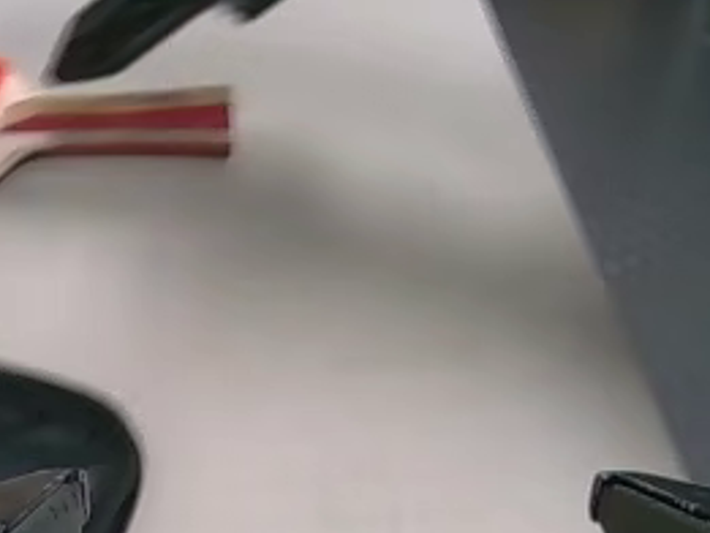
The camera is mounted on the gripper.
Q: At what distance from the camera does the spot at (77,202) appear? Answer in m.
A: 0.425 metres
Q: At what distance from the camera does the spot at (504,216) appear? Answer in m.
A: 0.425 metres
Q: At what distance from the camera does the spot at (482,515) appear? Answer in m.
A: 0.294 metres
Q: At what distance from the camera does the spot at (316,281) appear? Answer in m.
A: 0.385 metres
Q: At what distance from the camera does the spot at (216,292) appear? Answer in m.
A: 0.376 metres
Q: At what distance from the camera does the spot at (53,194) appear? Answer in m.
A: 0.431 metres
